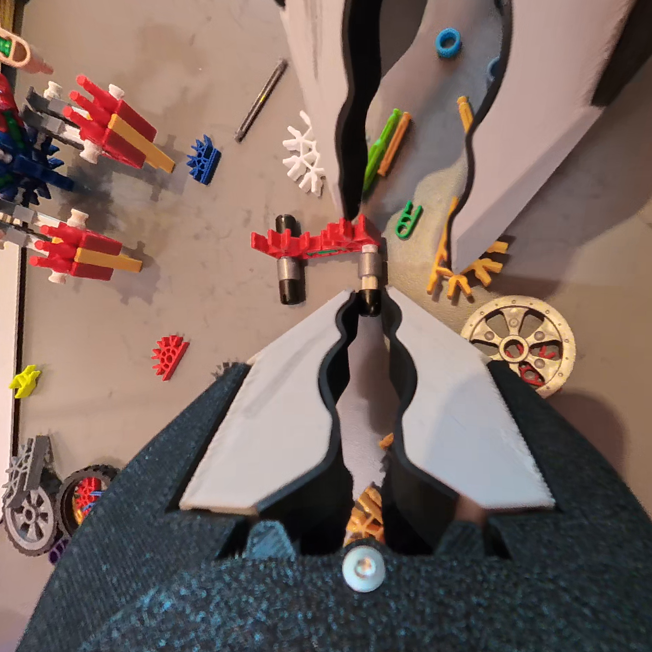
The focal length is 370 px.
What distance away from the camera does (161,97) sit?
7.96 inches

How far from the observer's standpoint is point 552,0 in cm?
6.3

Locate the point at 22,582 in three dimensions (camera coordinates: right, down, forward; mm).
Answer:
(-172, 149, 240)

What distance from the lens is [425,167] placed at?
0.477 feet

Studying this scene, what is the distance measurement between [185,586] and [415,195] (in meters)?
0.141

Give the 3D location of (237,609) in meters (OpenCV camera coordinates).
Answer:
(-0.010, 0.036, 0.049)

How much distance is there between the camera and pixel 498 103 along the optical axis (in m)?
0.079

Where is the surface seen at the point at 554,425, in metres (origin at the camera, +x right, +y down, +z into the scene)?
(0.049, 0.021, 0.071)

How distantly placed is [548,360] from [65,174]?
0.865 ft

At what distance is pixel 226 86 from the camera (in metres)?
0.186

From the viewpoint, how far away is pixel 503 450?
0.068 metres

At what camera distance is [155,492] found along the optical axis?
0.069m

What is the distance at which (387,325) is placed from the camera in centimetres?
12.4

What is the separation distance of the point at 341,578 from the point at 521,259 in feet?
0.401

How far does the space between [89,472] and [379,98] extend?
0.227 metres

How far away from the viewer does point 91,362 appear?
22.0 centimetres
